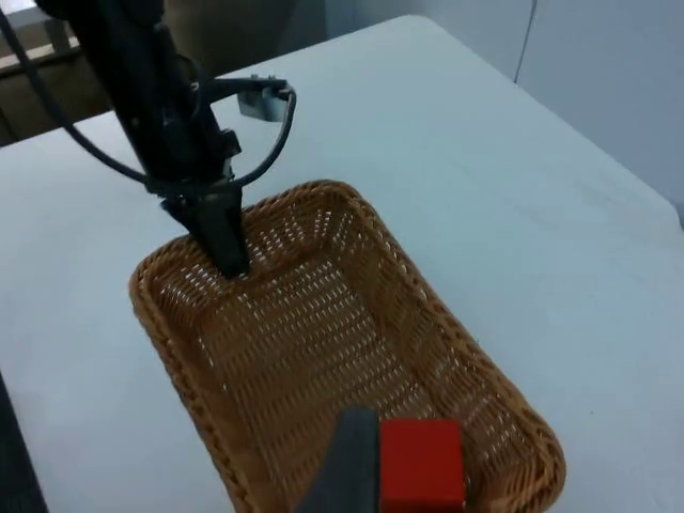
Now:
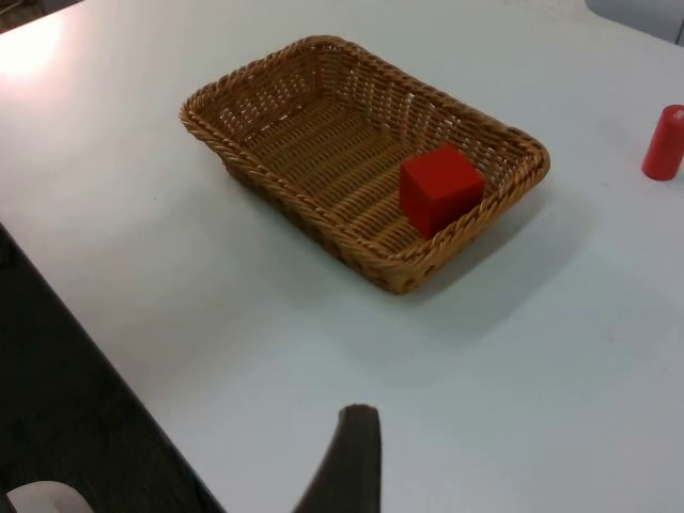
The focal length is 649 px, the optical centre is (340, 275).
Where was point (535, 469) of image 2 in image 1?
out of view
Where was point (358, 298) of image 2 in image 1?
out of view
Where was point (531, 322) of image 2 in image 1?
out of view
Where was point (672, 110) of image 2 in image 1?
out of view
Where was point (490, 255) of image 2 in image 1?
out of view
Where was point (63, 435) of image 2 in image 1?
hidden
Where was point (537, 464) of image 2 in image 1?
out of view
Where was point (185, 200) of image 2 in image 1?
hidden
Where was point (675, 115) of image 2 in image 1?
out of view
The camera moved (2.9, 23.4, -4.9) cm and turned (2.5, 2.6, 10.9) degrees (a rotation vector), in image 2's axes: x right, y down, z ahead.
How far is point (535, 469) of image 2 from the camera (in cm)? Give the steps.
Same point in image 1: out of view, so can't triangulate
Estimated depth ~ 40.2 cm
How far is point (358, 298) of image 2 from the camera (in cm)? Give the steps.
Same point in image 1: out of view, so can't triangulate
Estimated depth ~ 50.3 cm
